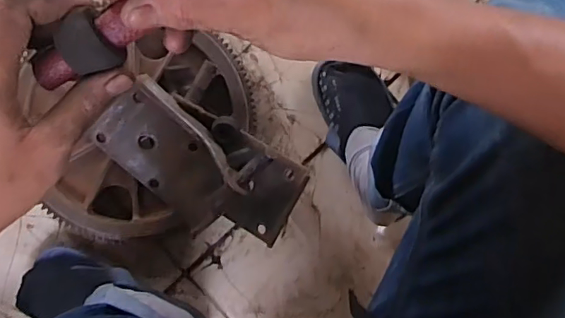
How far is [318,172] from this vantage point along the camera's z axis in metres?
0.768

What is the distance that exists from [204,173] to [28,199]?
41.2 cm

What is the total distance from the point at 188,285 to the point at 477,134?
509 millimetres

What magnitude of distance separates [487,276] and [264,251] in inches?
16.07

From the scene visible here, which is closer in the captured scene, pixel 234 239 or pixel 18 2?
pixel 18 2

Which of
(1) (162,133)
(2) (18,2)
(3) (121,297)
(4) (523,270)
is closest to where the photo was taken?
(2) (18,2)

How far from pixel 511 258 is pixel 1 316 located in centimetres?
64.8

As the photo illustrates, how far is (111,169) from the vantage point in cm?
69.0

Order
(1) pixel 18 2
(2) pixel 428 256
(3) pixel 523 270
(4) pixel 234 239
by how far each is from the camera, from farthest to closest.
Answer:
(4) pixel 234 239
(2) pixel 428 256
(3) pixel 523 270
(1) pixel 18 2

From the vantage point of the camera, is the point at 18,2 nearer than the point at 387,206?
Yes

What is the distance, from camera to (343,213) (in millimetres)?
774

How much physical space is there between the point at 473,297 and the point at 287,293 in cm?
38.5

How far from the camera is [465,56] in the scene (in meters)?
0.244

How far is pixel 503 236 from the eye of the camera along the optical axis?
1.230 feet

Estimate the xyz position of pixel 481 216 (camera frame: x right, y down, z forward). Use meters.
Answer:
(0.145, 0.042, 0.382)

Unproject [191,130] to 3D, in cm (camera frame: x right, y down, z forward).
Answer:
(-11.2, -3.5, 64.0)

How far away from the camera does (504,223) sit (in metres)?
0.371

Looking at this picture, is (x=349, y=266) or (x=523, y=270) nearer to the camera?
(x=523, y=270)

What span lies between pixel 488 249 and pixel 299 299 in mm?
423

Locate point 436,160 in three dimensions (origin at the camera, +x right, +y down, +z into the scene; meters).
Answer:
(0.120, 0.001, 0.406)

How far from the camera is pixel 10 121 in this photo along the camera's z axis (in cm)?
23.6

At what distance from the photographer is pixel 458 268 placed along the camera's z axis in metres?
0.416

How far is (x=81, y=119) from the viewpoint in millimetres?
257
